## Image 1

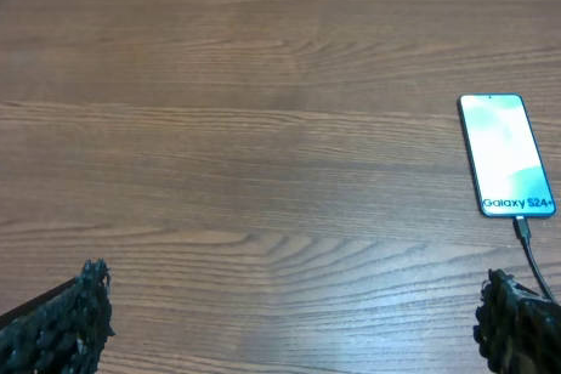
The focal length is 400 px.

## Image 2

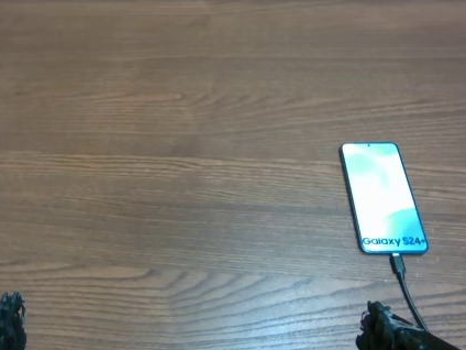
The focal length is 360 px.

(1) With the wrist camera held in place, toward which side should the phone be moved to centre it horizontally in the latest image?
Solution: left
